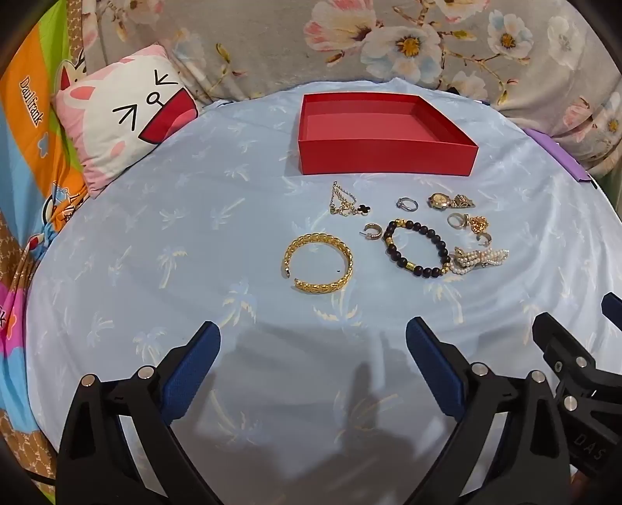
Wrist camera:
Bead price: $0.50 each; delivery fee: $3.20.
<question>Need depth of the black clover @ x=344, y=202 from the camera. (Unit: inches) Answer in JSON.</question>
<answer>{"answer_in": 9.9}</answer>
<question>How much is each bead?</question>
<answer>$0.50</answer>
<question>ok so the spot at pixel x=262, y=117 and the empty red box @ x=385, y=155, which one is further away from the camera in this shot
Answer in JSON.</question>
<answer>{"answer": "spot at pixel x=262, y=117"}</answer>
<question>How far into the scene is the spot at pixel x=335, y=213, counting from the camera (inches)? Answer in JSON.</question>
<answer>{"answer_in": 9.5}</answer>
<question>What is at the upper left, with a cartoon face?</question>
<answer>A pink and white pillow</answer>
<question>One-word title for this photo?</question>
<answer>Jewelry</answer>
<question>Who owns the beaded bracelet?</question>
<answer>Can't tell from the photo</answer>
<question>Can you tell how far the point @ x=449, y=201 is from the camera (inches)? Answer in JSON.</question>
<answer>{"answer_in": 9.2}</answer>
